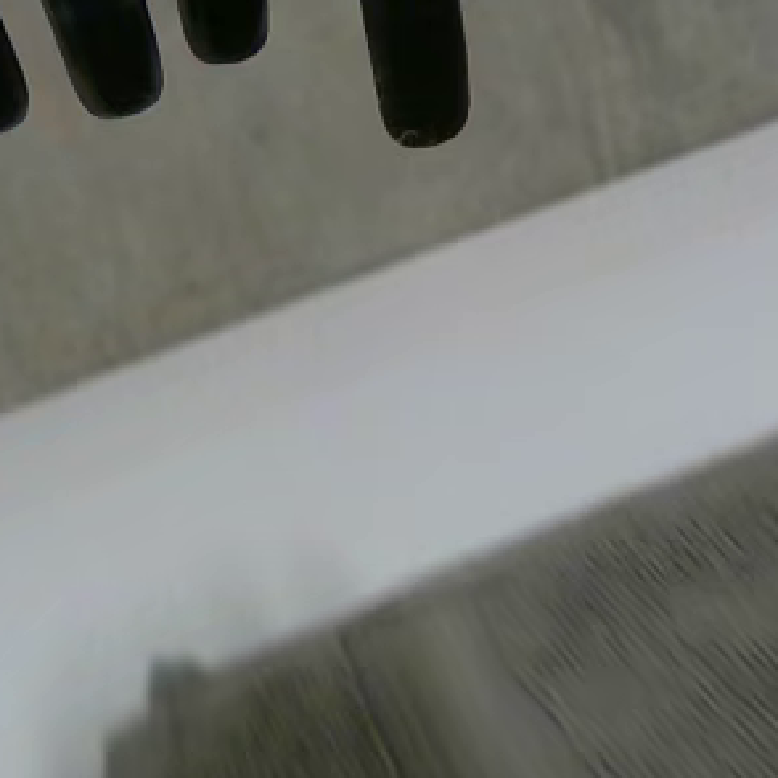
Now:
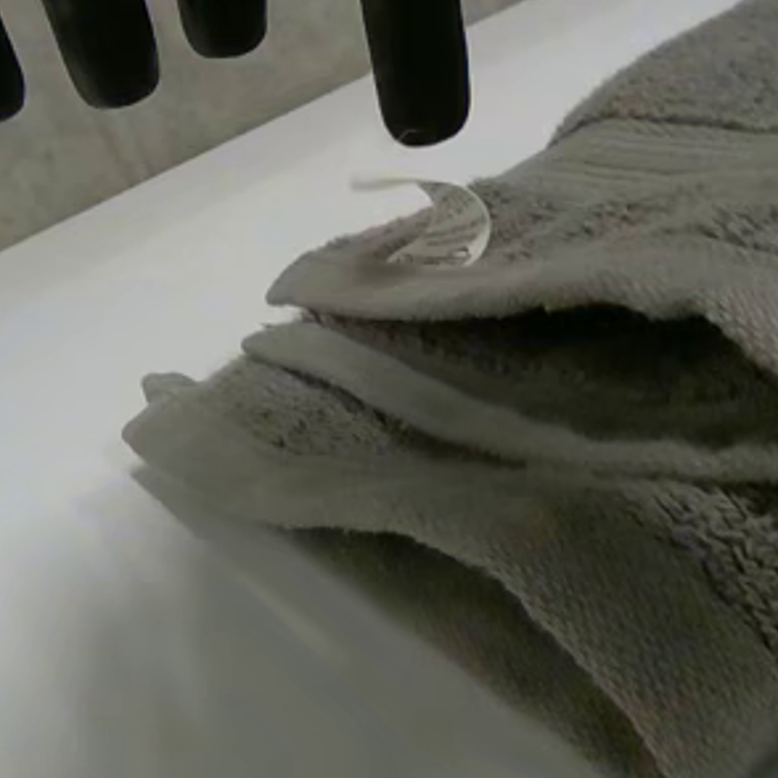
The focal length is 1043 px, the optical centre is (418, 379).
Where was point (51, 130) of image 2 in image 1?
[542, 123]
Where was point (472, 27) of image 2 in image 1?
out of view
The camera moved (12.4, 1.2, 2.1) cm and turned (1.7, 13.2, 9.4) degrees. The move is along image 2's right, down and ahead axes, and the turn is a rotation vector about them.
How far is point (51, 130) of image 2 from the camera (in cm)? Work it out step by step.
In image 1: (542, 123)
Lens distortion: small
Corrected for the turn = (542, 123) rotated by (-1.7, -13.2, -9.4) degrees = (261, 158)
Parallax in x = 261 - 51 = 210 px
Pixels from centre = 261 - 418 = -157 px
Depth = (focal length · move right - pixels from centre · move ahead) / parallax = (1043 · 12.4 - (-157) · 2.1) / 210 = (12933.2 - (-329.7)) / 210 = 13262.9 / 210 = 63.2 cm
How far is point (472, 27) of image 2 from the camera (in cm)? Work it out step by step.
In image 1: out of view, so can't triangulate
Depth ≈ 75.3 cm
